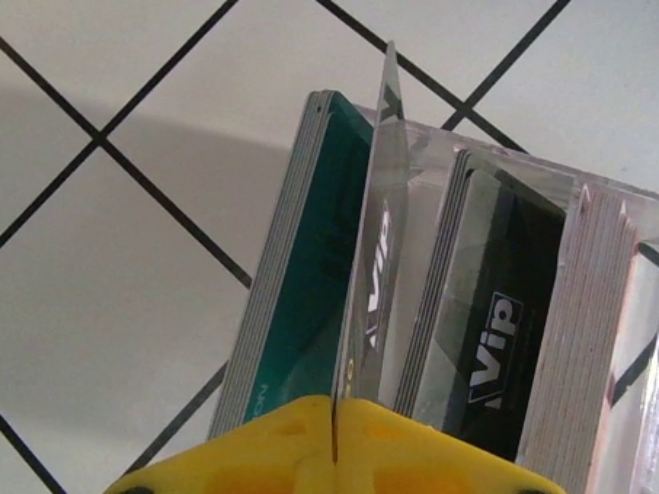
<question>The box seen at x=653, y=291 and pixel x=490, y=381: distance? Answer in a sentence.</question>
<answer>The actual distance between the box seen at x=653, y=291 and pixel x=490, y=381 is close to 8.4 cm.</answer>
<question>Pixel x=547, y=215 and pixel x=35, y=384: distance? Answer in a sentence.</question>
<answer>The actual distance between pixel x=547, y=215 and pixel x=35, y=384 is close to 18.6 cm.</answer>
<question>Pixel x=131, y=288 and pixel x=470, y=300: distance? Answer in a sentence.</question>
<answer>The actual distance between pixel x=131, y=288 and pixel x=470, y=300 is close to 12.8 cm.</answer>
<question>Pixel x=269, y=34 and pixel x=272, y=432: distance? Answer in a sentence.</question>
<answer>The actual distance between pixel x=269, y=34 and pixel x=272, y=432 is close to 18.0 cm.</answer>
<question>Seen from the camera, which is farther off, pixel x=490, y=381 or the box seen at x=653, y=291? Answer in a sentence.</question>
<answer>Of the pair pixel x=490, y=381 and the box seen at x=653, y=291, the one farther out is the box seen at x=653, y=291.</answer>
